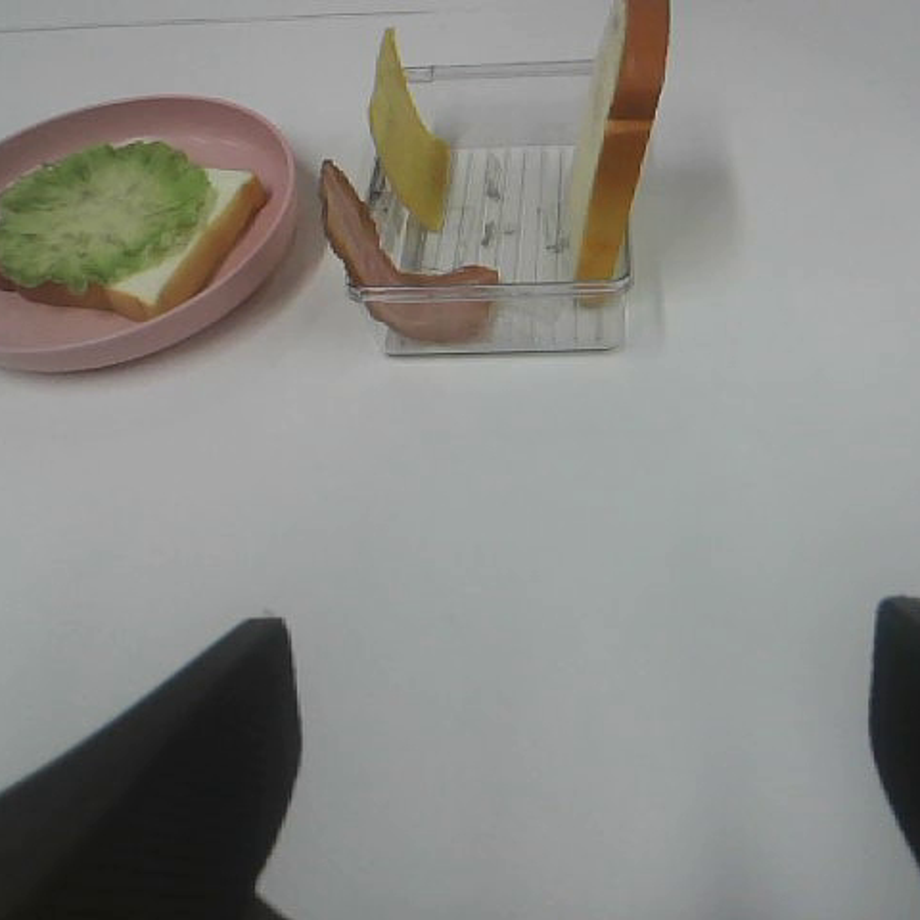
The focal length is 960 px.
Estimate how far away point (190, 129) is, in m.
0.58
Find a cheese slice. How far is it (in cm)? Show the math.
Position in the image: (413, 154)
Edges: (376, 73), (443, 219)
Size in the image = √((443 - 376)² + (219 - 73)²) = 161 px
Actual size ≈ 8.5 cm
Distance = focal length × actual size / size in the image = 960 × 8.5 / 161 = 50.7 cm
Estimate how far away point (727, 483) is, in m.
0.42
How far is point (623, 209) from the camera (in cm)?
44.3
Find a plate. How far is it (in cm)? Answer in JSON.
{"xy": [8, 330], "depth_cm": 49.3}
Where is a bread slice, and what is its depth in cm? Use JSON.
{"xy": [144, 296], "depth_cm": 47.9}
